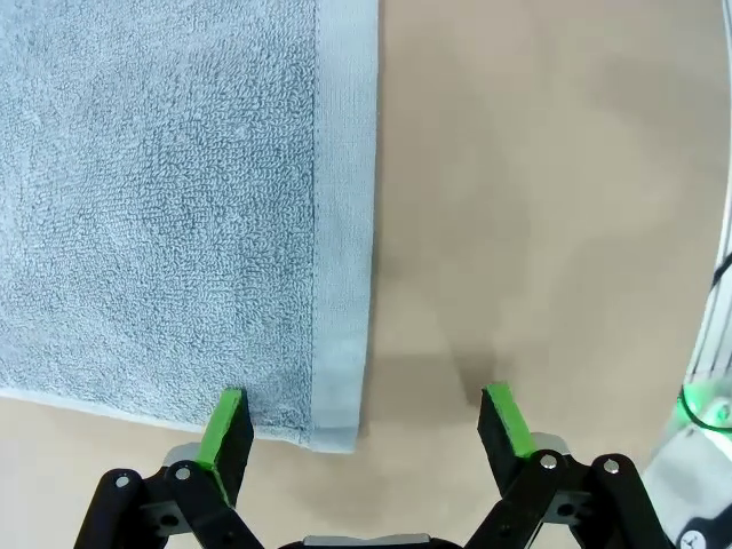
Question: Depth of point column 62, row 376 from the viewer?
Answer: about 148 millimetres

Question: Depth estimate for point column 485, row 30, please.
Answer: about 105 millimetres

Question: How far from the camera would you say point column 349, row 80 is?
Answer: about 111 millimetres

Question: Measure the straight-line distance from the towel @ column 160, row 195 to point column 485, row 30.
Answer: about 114 millimetres

